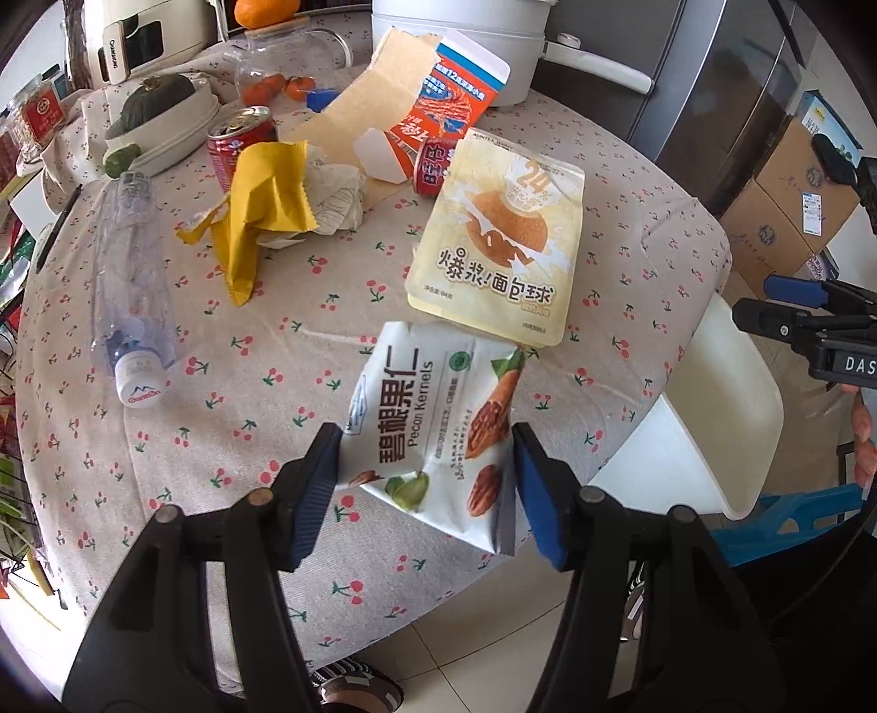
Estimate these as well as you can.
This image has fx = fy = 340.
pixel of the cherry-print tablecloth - (247, 417)
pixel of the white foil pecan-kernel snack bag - (439, 423)
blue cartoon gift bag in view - N
